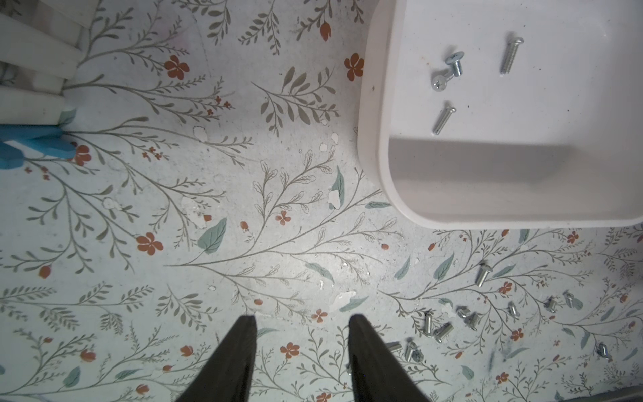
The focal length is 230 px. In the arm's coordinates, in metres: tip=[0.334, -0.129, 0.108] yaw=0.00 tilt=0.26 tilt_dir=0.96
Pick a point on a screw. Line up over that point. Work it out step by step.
Screw: pixel (512, 46)
Where the gripper would land: (290, 228)
Gap right in the picture: about 0.176 m
Gap up in the picture: about 0.136 m
Picture right, in the arm's axes = (cos(yaw), sin(yaw)) = (cos(0.00), sin(0.00)) = (1.000, 0.000)
Picture up, in the arm's axes = (-sin(yaw), cos(yaw)) = (0.000, 1.000)
Move = gap right * picture right + gap up * picture up = 0.176 * (1.000, 0.000) + 0.136 * (0.000, 1.000) = (0.176, 0.136) m
New position = tip + move = (0.334, -0.129) + (0.176, 0.136) = (0.510, 0.007) m
Length of the move = sqrt(0.176^2 + 0.136^2) = 0.222 m
Lined up before the move (within 0.02 m)? 0.222 >= 0.02, so no
